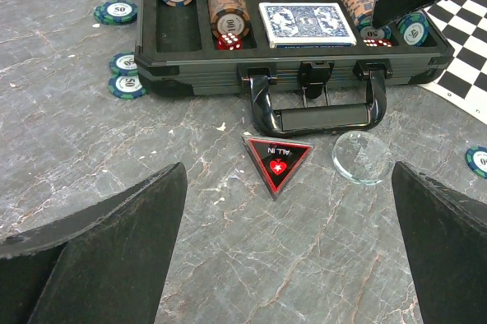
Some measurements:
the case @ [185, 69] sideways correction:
left 3.7 in
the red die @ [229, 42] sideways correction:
left 2.4 in
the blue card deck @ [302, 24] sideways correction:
right 0.5 in
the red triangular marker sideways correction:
left 0.5 in
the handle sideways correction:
left 0.2 in
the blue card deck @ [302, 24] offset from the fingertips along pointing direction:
9.2 in
